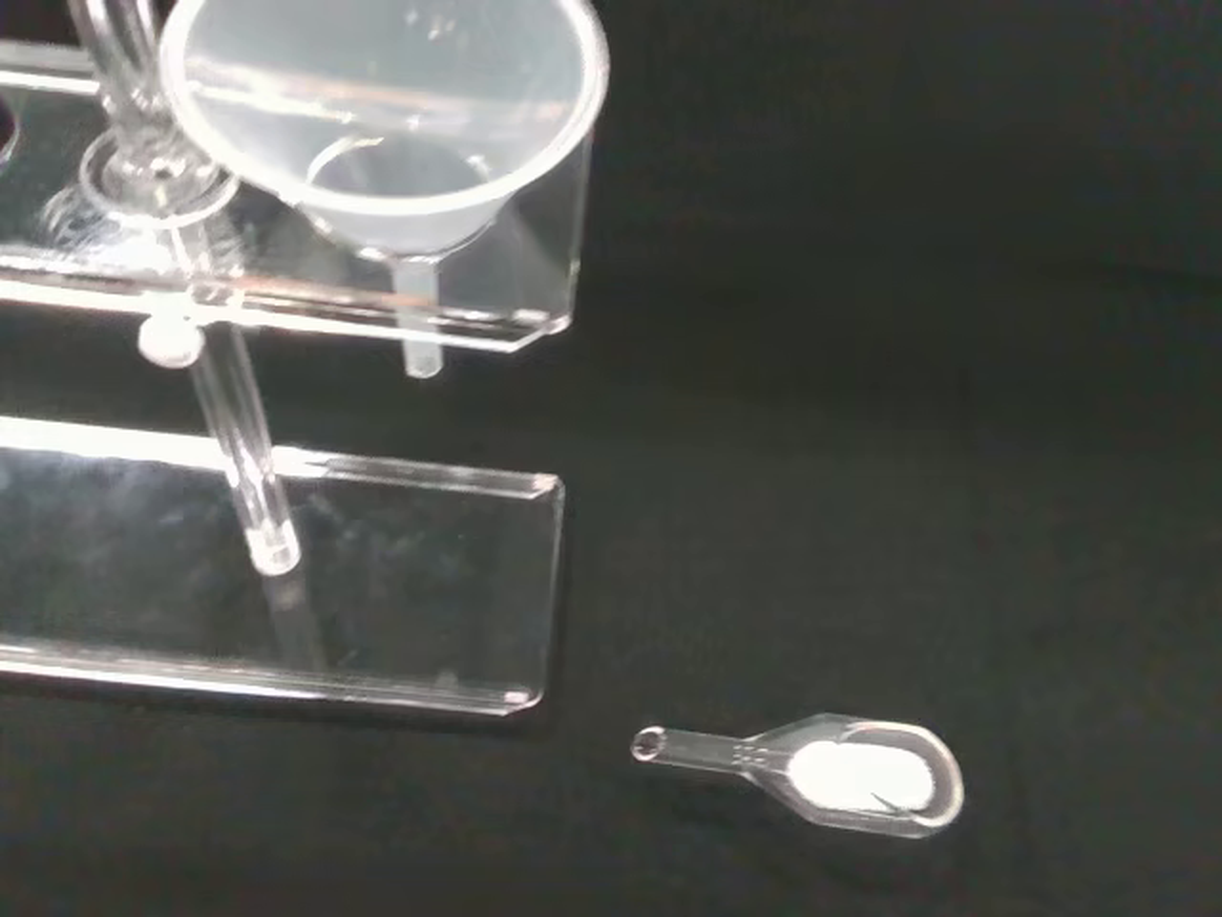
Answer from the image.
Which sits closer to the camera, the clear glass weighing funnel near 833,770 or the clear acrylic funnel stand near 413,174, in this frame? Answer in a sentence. The clear acrylic funnel stand sits closer.
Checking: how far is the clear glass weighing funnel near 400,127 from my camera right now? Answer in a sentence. It's about 28.1 cm away.
